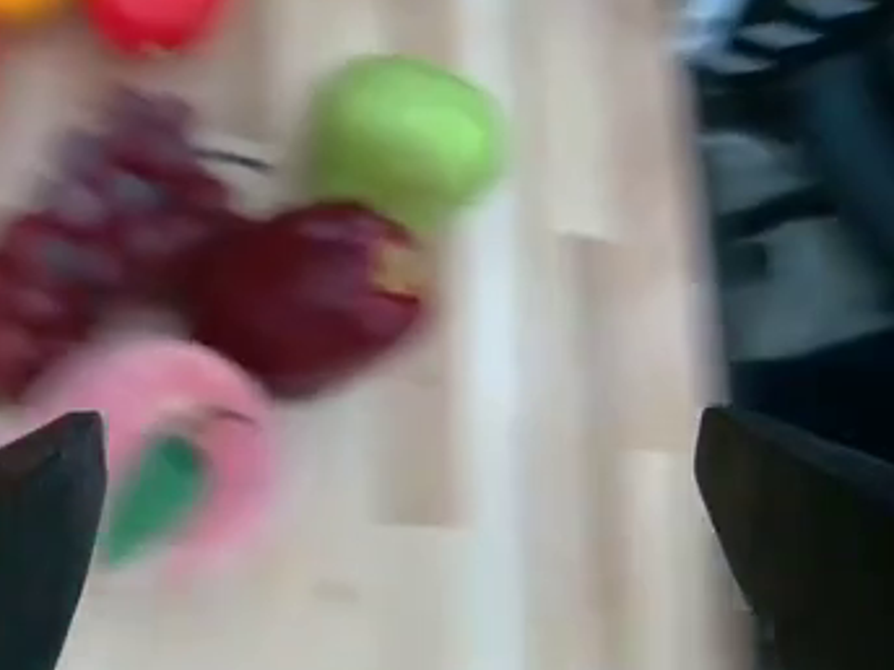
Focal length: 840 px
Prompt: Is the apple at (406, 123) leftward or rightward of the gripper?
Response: right

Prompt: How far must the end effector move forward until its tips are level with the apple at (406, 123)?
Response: 22.1 centimetres

